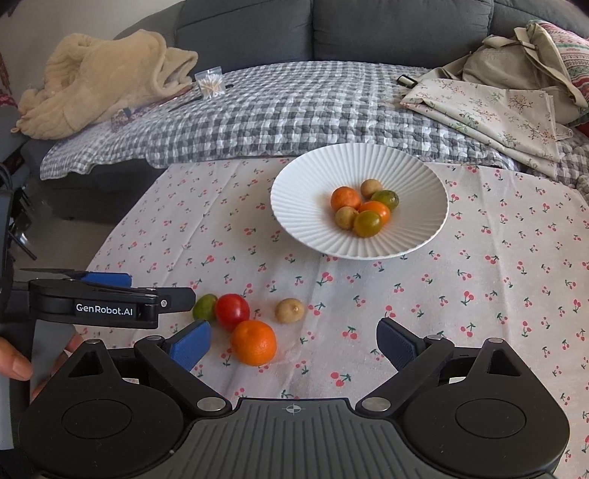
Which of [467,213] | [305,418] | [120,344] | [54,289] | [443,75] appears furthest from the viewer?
[443,75]

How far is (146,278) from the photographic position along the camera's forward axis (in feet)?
1.154

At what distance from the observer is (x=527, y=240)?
0.894 ft

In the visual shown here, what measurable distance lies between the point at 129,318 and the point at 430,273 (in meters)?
0.284

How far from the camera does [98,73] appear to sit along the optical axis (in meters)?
0.813

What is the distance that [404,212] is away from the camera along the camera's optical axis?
1.065 feet

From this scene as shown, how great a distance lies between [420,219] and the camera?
0.986 ft

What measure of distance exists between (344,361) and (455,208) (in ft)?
0.823

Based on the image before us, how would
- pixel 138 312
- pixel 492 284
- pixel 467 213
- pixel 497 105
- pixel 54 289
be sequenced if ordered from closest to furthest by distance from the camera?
pixel 54 289 < pixel 138 312 < pixel 492 284 < pixel 467 213 < pixel 497 105

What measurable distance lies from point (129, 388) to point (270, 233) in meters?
0.313

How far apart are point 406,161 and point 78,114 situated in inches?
50.52

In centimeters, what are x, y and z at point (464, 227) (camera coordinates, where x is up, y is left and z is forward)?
(1.7, -21.6, 31.1)

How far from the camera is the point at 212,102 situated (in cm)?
61.5

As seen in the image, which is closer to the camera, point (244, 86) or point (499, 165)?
point (499, 165)

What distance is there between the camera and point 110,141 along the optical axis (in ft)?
2.317

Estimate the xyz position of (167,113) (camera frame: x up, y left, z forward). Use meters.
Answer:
(0.363, 0.361, 0.688)

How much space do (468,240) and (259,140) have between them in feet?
1.252

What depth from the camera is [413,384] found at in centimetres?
6.1

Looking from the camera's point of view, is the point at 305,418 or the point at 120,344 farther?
the point at 120,344

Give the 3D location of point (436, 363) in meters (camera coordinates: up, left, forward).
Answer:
(-0.036, -0.042, 0.069)

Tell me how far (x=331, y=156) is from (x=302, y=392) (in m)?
0.315

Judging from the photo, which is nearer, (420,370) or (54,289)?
(420,370)

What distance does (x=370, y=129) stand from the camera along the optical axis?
432mm
